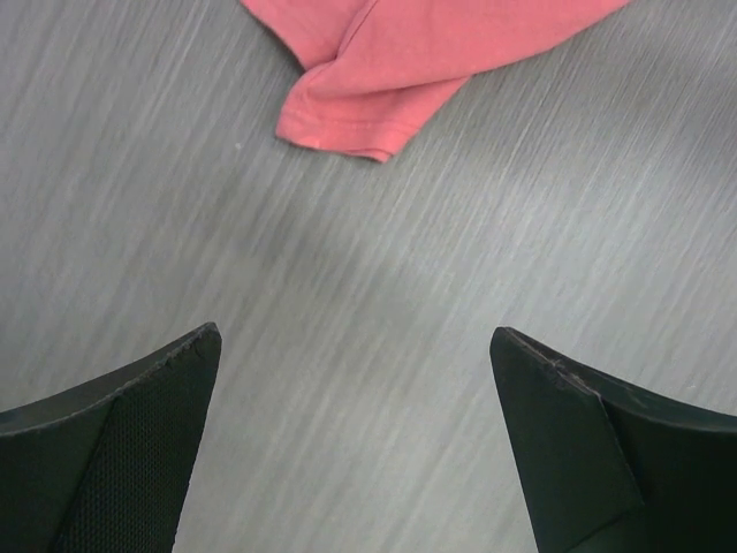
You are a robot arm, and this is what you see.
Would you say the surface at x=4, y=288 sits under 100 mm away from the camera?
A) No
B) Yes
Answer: A
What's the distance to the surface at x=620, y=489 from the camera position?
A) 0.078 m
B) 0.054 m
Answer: A
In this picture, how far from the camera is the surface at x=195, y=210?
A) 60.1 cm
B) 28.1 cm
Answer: B
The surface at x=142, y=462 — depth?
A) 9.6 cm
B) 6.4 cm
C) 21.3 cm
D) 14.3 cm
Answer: A
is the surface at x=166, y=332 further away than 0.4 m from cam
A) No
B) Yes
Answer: A
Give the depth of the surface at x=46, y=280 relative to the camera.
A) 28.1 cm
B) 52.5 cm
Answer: A
